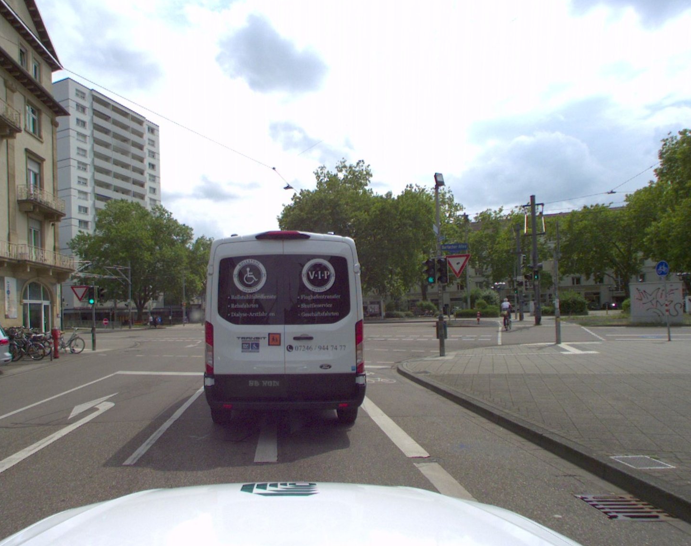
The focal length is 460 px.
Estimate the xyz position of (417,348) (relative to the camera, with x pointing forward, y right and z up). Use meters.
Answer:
(18.54, 2.62, -2.96)

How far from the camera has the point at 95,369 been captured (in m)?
13.0

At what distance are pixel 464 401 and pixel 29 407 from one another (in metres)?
7.47

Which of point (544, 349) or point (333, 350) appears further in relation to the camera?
point (544, 349)

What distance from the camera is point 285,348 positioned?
528cm

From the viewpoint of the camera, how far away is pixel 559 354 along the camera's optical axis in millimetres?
14050

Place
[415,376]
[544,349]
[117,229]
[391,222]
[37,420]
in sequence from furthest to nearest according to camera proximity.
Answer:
[117,229] → [391,222] → [544,349] → [415,376] → [37,420]

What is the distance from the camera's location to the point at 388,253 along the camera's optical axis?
182 feet

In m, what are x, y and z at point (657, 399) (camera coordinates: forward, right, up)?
(7.08, 4.21, -1.77)

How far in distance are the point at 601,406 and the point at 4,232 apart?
27241mm

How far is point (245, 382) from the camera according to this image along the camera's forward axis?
17.3 ft

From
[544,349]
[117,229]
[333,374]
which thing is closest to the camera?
[333,374]

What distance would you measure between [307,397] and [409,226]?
5245cm

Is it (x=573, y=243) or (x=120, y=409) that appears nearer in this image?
(x=120, y=409)

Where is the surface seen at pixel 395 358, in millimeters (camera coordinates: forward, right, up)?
(15219, 1470, -2767)

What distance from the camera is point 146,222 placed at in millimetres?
74555

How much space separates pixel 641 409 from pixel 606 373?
3.28 m

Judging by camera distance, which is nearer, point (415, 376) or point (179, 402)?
point (179, 402)

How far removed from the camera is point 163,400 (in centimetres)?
778

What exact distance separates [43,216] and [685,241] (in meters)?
58.1

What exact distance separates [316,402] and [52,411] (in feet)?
16.1

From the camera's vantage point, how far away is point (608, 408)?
657 centimetres

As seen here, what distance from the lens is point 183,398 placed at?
7.82 m
